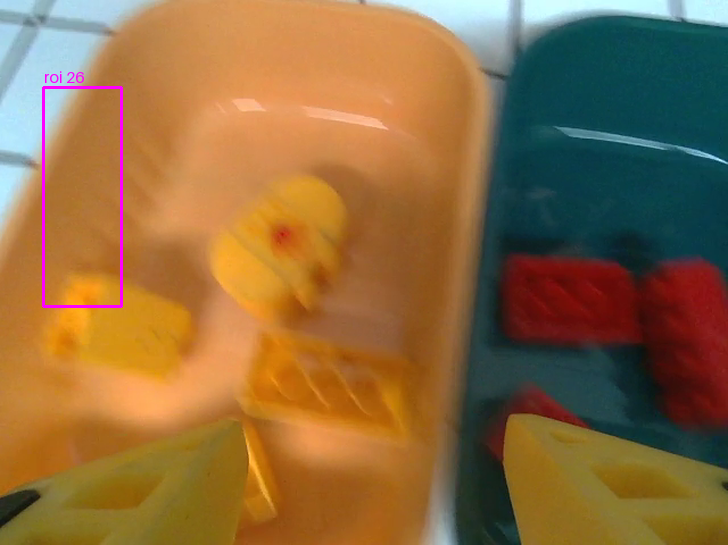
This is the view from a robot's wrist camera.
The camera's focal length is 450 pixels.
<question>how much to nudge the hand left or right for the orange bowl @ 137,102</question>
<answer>left 10.6 cm</answer>
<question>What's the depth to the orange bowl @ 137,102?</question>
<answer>about 20.4 cm</answer>
